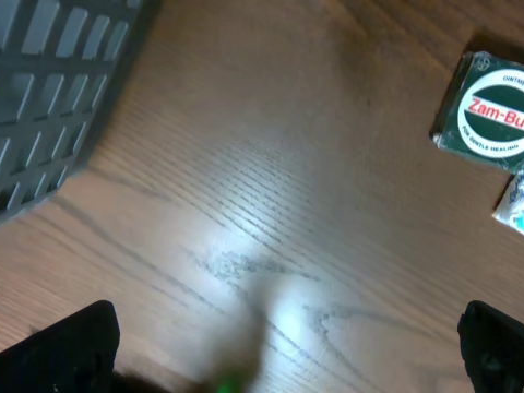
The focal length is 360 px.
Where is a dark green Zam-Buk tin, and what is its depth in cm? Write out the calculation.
Position in the image: (504, 97)
Edge pixels: (483, 161), (516, 64)
Size in the image = sqrt((516 - 483)**2 + (161 - 64)**2) = 102 px
Actual size ~ 6.3 cm
Depth = focal length * actual size / size in the image = 360 * 6.3 / 102 = 22.2 cm
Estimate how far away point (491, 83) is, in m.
0.23
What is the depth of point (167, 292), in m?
0.33
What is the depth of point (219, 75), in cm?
27.1
